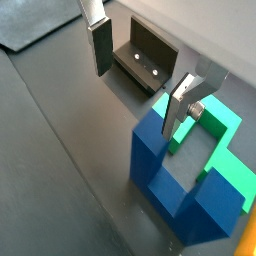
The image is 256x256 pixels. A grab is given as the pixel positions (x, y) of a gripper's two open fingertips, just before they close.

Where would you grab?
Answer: [[120, 84], [128, 75]]

